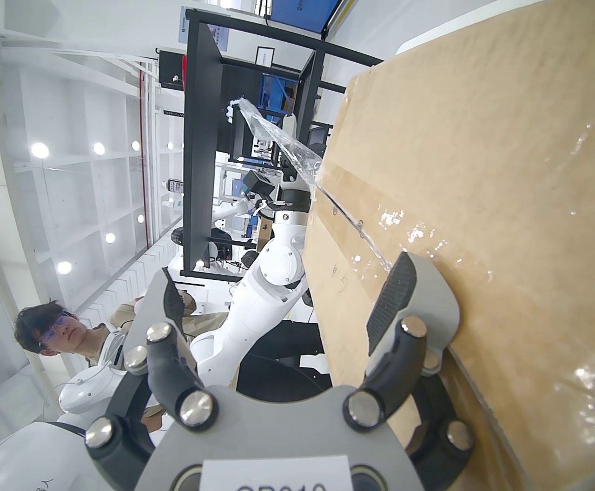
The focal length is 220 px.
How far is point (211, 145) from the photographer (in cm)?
84.5

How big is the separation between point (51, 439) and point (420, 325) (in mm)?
608

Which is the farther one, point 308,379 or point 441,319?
point 308,379

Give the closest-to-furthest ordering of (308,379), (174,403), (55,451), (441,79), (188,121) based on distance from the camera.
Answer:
(174,403) < (441,79) < (55,451) < (188,121) < (308,379)

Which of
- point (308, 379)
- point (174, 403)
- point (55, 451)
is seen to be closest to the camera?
point (174, 403)

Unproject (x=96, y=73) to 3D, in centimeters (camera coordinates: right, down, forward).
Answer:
(-271.4, -247.4, 287.5)

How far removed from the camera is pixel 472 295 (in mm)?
86

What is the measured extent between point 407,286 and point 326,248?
0.171 metres

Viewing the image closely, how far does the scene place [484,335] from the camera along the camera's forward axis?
3.13 inches

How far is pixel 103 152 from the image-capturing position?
343.2cm

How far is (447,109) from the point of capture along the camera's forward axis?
108mm

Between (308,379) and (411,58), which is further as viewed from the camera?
(308,379)

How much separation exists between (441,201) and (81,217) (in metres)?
4.555

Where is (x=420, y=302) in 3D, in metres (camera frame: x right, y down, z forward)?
(0.047, 0.020, 0.080)

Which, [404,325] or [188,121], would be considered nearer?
[404,325]

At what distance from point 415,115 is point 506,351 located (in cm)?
13.1

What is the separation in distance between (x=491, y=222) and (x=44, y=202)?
13.449 ft

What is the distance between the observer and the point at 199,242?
0.862 m

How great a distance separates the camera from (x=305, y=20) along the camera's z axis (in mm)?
3011

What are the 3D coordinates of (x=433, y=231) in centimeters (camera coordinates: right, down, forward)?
(7.3, -0.8, 11.1)

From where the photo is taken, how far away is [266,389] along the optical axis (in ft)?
2.660

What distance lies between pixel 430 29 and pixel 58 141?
4.068 metres

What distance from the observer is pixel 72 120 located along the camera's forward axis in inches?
109.21
